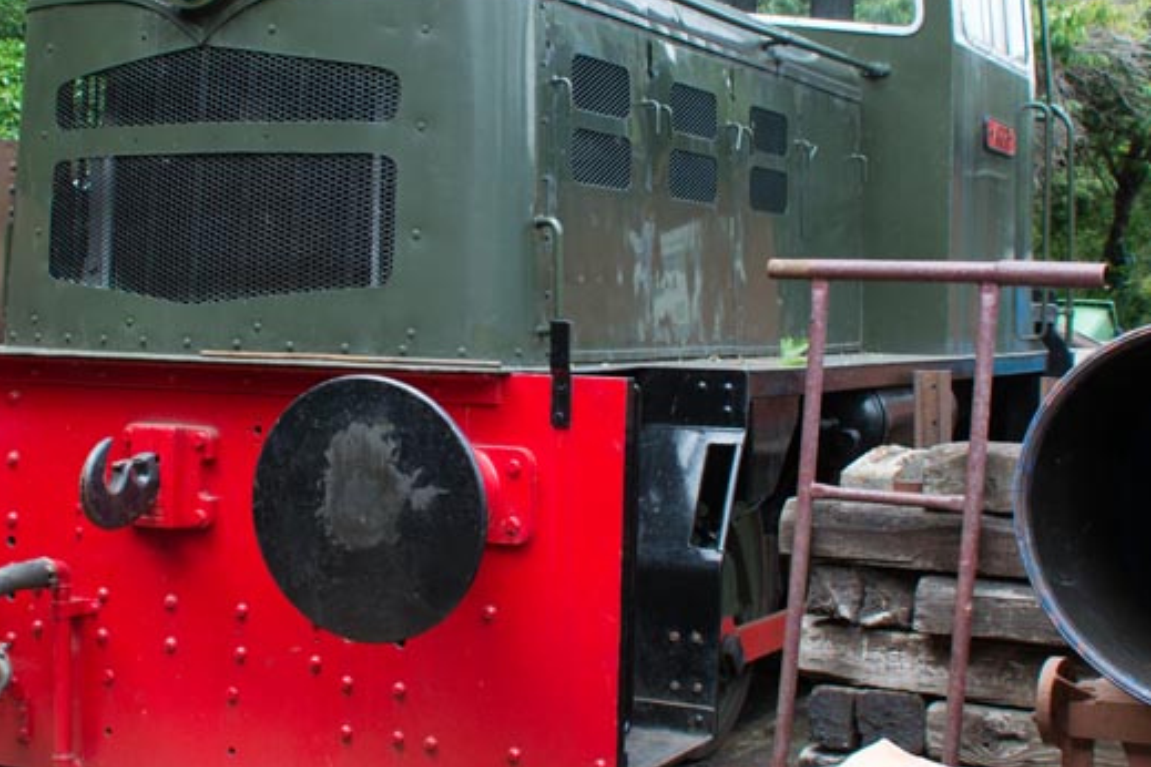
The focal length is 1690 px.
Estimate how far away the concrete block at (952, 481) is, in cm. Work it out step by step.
Endpoints: (921, 477), (1015, 477)
True size ≈ 21.5 cm
Apparent size = 1015 - 921 = 94 px
Distance from the camera = focal length · true size / apparent size = 1690 · 21.5 / 94 = 386.5 cm
